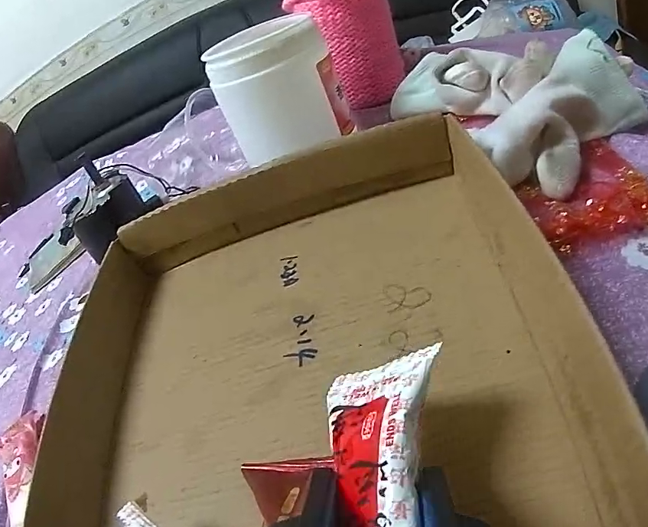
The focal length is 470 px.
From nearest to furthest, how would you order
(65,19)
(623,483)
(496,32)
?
(623,483) < (496,32) < (65,19)

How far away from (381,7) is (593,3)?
1.315m

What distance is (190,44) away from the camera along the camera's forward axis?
126.8 centimetres

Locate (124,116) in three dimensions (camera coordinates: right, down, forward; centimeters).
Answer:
(-63.9, -49.3, 136.8)

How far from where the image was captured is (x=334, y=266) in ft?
0.745

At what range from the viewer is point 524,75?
0.248 m

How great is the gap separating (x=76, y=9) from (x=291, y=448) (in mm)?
1806

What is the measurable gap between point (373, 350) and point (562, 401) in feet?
0.246

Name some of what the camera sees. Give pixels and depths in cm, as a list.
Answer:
- bottle (340, 6): 33.5 cm

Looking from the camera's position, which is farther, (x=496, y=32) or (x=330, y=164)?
(x=496, y=32)

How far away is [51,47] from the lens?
1.427 m

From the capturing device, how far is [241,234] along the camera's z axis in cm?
27.2

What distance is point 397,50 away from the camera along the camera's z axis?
38.2 cm

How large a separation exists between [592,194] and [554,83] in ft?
0.235

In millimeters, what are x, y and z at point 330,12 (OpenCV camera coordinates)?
(-1, -202, 338)

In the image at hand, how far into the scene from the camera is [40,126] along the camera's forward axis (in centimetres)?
141.4

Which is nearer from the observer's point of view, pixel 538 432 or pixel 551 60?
pixel 538 432

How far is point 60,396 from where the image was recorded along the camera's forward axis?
188 millimetres
